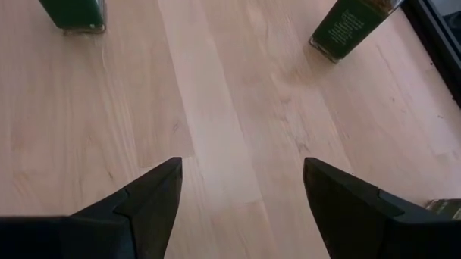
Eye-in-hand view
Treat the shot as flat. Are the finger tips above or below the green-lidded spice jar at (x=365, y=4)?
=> below
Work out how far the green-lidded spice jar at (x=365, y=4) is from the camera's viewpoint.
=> 0.201 m
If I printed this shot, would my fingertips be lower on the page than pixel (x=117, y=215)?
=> no
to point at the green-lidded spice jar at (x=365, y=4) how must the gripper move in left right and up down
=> 0.110 m right; 0.078 m up
